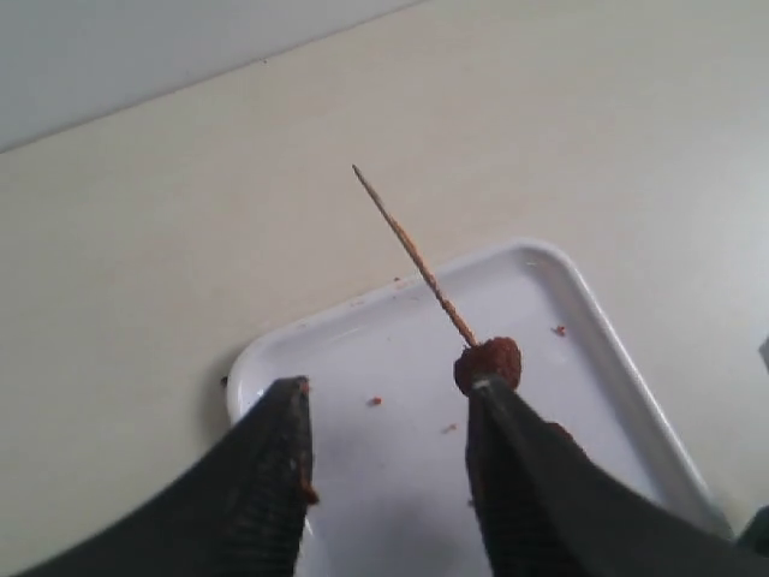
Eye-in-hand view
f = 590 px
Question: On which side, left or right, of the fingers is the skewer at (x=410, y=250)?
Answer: right

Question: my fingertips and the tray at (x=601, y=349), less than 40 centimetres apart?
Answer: yes

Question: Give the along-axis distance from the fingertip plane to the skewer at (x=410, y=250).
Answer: 21.0 centimetres

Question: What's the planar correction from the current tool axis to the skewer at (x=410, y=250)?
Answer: right by 1.4 centimetres; down by 3.8 centimetres

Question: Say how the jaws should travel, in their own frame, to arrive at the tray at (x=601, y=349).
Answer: right by 11.6 centimetres; down by 8.4 centimetres; forward by 18.1 centimetres

